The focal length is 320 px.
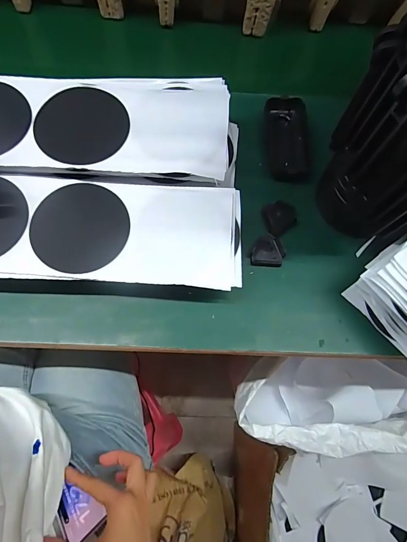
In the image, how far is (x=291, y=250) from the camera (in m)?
0.377

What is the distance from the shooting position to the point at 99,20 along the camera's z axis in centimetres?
49.7

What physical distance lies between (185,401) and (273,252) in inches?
30.13

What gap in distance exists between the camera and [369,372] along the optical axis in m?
0.653

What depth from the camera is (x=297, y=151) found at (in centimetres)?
41.6

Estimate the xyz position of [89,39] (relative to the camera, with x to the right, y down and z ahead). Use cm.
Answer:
(-18.1, -36.8, 51.4)

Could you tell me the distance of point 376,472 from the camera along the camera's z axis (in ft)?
2.457

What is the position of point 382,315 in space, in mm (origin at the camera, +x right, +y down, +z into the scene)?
(195, 49, 352)

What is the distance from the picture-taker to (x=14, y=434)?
346 millimetres

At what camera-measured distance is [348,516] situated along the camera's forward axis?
72.2 cm

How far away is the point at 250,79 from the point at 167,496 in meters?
0.929

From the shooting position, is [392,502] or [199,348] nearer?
[199,348]

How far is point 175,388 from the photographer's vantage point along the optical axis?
0.986 m

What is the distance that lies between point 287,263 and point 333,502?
66.4cm

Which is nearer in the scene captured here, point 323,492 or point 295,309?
point 295,309

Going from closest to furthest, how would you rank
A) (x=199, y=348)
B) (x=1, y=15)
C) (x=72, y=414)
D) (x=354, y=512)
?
(x=199, y=348), (x=72, y=414), (x=1, y=15), (x=354, y=512)

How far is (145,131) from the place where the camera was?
13.13 inches

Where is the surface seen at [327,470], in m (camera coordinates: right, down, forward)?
(0.288, 0.462, 0.751)

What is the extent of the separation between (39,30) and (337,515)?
1102 mm

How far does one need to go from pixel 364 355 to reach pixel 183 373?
70.5 cm

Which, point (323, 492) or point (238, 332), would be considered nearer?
point (238, 332)

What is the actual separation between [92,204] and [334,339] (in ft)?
0.955

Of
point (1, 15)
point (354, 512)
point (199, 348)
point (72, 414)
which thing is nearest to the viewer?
point (199, 348)
